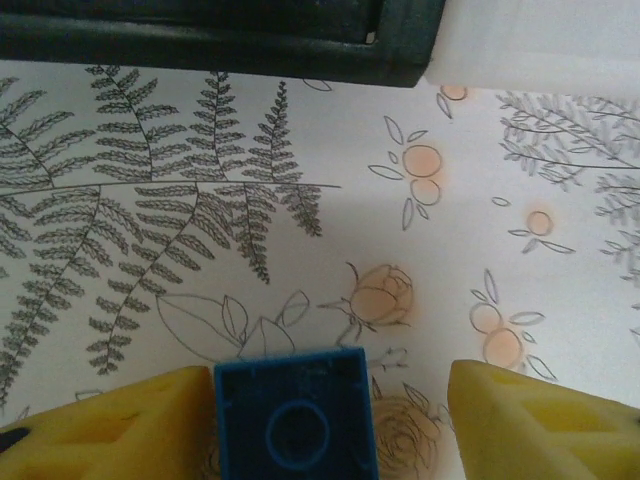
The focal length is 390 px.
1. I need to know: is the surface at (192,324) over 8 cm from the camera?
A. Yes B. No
A.
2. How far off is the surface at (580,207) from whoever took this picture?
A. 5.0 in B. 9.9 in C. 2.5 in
A.
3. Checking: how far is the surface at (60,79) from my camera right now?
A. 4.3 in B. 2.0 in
A.
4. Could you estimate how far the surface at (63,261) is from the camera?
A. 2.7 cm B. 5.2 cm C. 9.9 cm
C.
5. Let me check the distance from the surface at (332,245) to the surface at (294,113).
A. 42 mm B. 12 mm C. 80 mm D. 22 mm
A.
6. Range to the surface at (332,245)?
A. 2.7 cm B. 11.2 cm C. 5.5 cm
B.
